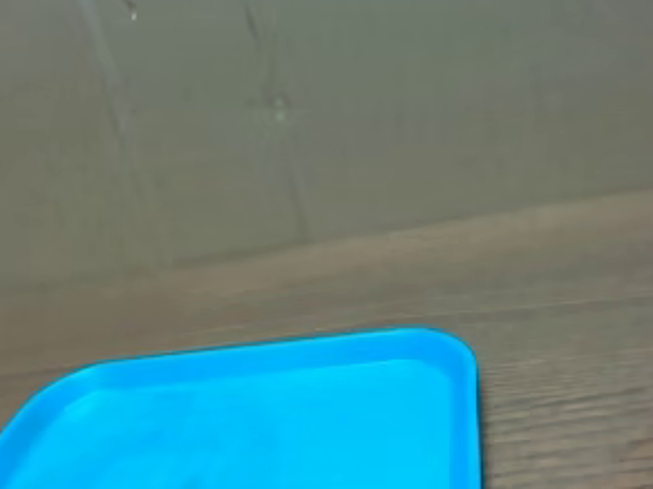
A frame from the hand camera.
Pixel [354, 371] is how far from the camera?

44.7 cm

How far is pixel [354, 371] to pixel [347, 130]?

23.8 cm

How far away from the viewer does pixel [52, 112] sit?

65.3 cm

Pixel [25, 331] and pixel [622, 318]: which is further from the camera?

Pixel [25, 331]

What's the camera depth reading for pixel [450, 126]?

59.2 cm

